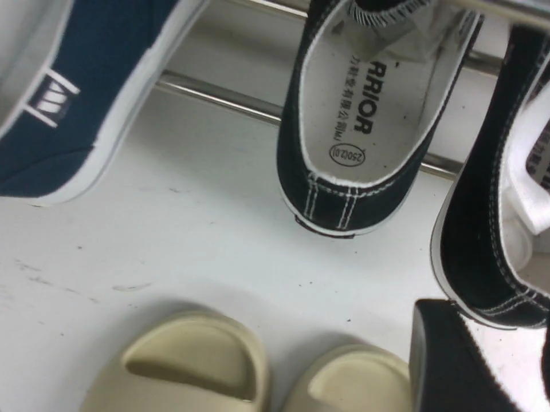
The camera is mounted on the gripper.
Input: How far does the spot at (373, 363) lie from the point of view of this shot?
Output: The camera is 30.4 centimetres from the spot at (373, 363).
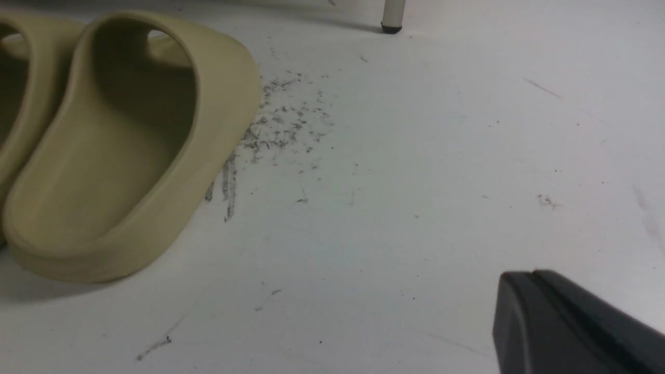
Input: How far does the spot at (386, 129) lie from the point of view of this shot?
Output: The camera is 37.1 centimetres from the spot at (386, 129).
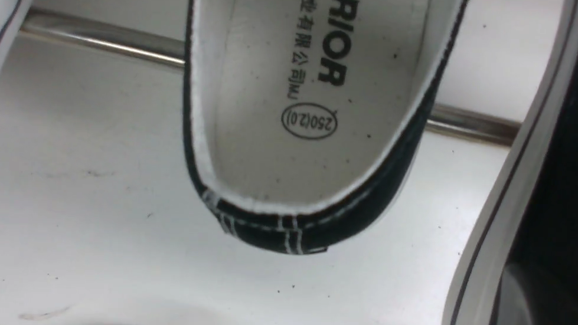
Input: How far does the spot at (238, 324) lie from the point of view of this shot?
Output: The camera is 24.9 centimetres from the spot at (238, 324).
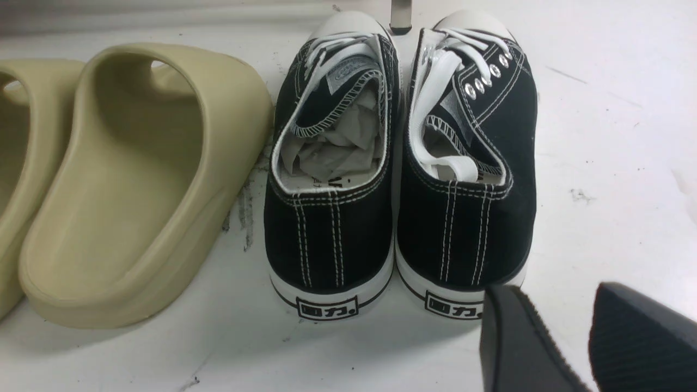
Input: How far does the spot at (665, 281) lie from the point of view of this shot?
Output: The camera is 26.9 centimetres from the spot at (665, 281).
